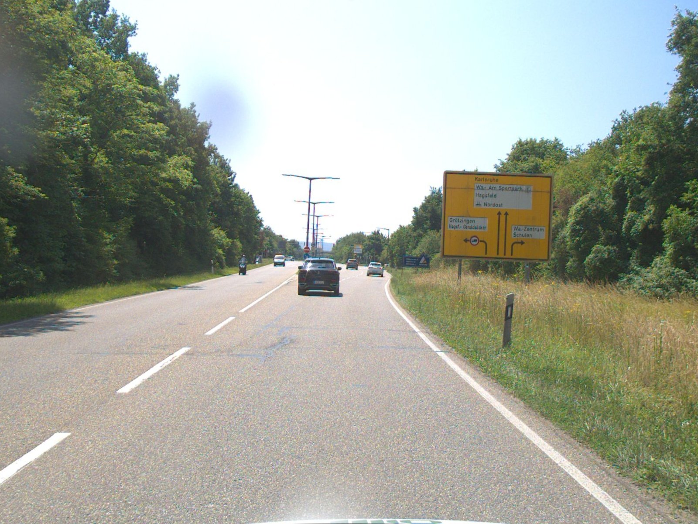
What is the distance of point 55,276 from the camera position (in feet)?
93.2

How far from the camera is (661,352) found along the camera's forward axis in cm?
878

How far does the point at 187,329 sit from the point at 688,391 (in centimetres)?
995

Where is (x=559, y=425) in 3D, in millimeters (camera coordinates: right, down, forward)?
(2024, 1491, 6770)

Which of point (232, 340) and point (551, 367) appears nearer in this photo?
point (551, 367)

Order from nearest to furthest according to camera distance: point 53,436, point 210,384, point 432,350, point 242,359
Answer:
point 53,436
point 210,384
point 242,359
point 432,350

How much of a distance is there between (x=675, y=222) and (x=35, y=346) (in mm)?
32344

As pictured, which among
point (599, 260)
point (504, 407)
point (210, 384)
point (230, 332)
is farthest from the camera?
point (599, 260)

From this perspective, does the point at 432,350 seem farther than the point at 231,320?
No

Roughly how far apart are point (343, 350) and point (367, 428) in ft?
17.9

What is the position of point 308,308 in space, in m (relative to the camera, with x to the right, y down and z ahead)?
(-1.26, 1.38, 21.62)

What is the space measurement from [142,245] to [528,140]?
44.3 m

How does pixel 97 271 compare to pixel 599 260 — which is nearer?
pixel 97 271

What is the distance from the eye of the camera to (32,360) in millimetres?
10135

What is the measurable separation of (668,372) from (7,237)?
20164mm

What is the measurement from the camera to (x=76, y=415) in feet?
22.2

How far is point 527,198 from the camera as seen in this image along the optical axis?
26299 mm

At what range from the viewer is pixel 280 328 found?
15.5 m

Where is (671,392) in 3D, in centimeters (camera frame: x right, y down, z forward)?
(382, 148, 838)

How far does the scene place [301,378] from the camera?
904 centimetres

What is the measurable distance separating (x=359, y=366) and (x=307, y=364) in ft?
2.60

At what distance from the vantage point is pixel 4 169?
66.9 ft

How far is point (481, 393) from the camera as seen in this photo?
8.34m
